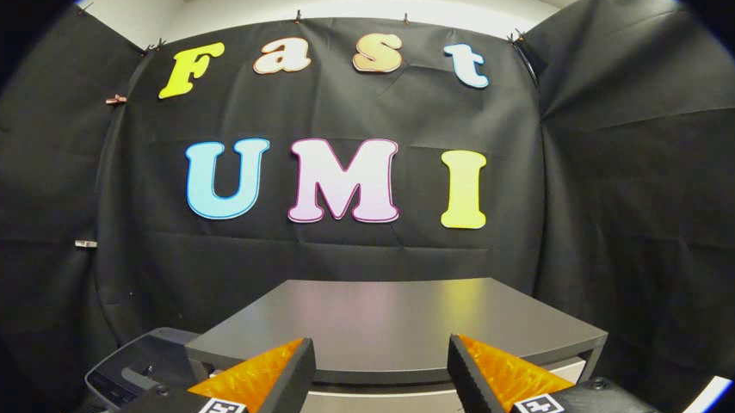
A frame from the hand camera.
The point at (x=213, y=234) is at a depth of 86 cm.
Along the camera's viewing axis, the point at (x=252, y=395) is 8 cm out.
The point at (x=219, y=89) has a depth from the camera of 92 cm.
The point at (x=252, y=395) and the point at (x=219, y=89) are 119 cm apart.
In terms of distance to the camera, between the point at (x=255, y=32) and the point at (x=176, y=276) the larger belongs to the point at (x=255, y=32).
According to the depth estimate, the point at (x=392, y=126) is 95 cm from the camera.
